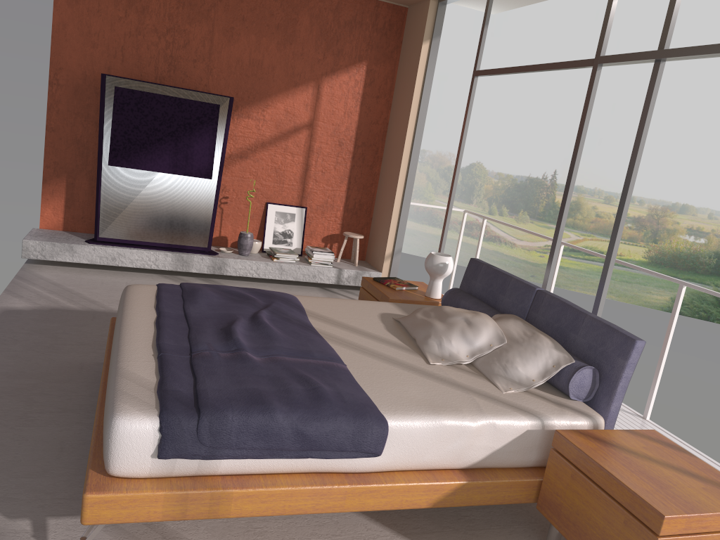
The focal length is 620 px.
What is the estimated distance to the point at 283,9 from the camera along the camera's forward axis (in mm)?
6450

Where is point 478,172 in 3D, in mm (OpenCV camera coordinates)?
(4385, -3604, 23078)

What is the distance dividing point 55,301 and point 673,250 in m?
20.8

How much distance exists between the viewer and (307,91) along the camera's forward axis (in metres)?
6.73

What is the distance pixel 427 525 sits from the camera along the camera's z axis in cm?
284

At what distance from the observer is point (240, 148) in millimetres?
6652

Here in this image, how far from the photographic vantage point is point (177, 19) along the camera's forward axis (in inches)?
243

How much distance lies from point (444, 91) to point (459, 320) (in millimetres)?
20935

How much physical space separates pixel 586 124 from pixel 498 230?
63.5ft

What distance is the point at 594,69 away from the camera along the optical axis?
13.3ft

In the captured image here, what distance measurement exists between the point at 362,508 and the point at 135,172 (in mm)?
4476

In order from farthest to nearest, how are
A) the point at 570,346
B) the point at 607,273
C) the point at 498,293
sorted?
the point at 498,293 > the point at 607,273 > the point at 570,346

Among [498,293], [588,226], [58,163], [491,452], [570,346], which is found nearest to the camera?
[491,452]

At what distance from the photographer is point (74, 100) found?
605cm

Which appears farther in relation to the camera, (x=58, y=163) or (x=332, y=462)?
(x=58, y=163)

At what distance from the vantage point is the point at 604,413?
307 centimetres

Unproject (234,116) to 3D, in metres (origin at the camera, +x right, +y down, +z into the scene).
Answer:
(-1.32, -1.62, 6.56)

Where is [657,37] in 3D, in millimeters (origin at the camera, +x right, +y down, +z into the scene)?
(9752, -7628, 20469)

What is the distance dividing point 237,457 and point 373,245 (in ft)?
16.3

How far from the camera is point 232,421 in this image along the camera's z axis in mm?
2312

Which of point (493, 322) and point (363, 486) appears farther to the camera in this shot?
point (493, 322)

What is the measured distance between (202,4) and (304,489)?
5.32 meters

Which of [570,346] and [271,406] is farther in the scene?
[570,346]
